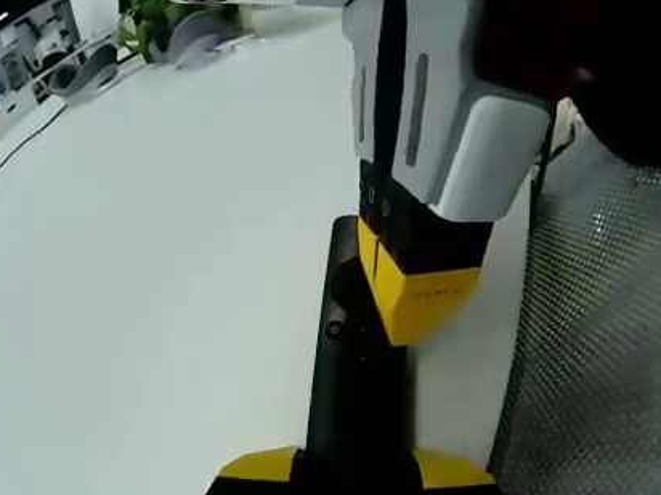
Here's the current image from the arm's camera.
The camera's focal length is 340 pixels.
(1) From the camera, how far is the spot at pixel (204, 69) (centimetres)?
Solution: 42.0
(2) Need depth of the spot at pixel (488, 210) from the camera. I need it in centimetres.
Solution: 6.7
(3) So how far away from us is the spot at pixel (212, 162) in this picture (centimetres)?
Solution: 25.0
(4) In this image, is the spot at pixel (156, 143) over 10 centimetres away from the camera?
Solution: Yes.
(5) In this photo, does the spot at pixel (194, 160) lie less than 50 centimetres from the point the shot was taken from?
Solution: Yes.
